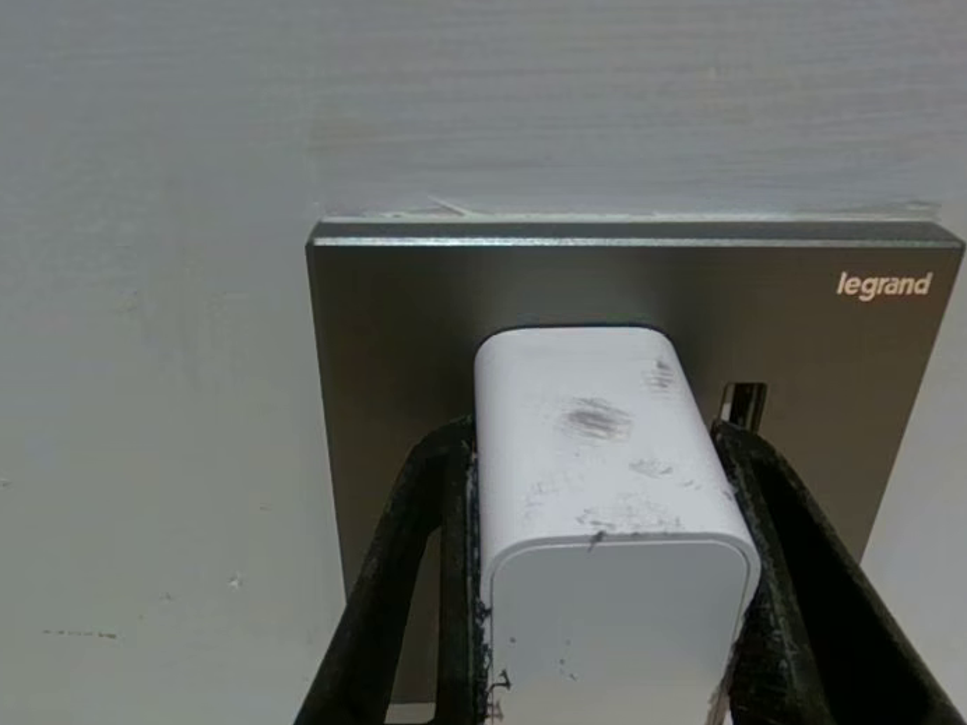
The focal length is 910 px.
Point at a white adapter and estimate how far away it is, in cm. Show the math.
Position in the image: (619, 559)
Edges: (484, 601), (752, 595)
Apparent span = √((752 - 484)² + (601 - 595)²) = 268 px
Physical span ≈ 2.9 cm
Depth = focal length · physical span / apparent span = 910 · 2.9 / 268 = 9.8 cm
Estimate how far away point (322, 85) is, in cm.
10.9
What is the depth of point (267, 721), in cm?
17.1
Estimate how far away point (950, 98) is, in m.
0.113
